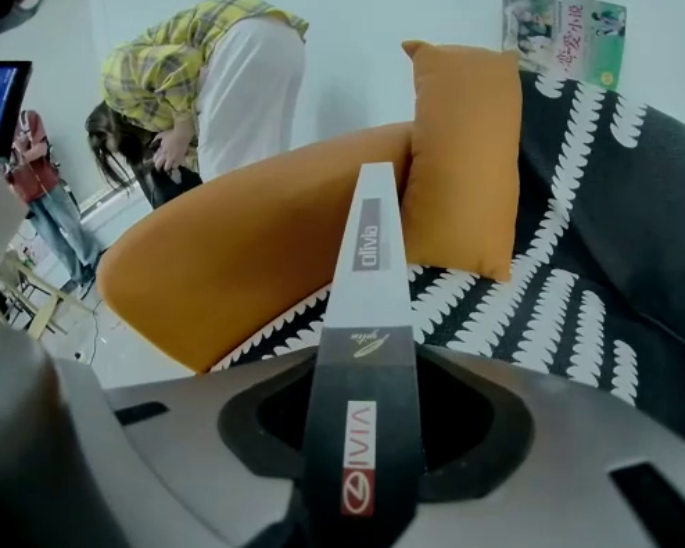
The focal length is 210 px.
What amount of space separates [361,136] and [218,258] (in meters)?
0.244

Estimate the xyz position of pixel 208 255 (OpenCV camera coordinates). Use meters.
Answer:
(-0.136, -0.015, 0.201)

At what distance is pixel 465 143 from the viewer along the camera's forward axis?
192mm

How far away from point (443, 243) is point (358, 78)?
615mm

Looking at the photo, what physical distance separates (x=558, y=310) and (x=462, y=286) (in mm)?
140

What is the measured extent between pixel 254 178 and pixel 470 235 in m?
0.265

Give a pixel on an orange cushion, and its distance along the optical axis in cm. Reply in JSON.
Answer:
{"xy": [465, 157], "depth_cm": 19.6}

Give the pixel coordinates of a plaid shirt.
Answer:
[168,68]

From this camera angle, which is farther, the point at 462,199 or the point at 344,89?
the point at 344,89

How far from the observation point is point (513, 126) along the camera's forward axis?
171 mm

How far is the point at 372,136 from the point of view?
26.5 centimetres

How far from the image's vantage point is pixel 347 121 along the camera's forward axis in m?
0.631

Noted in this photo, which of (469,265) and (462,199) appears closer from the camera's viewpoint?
(462,199)

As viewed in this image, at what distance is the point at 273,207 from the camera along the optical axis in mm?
219

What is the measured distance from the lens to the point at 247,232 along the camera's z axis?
0.701ft

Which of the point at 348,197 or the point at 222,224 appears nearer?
the point at 222,224

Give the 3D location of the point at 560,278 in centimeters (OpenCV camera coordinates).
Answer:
(33.3, 1.7, 22.5)

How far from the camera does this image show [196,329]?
0.693ft

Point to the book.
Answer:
[566,39]

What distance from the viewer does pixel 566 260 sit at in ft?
0.729
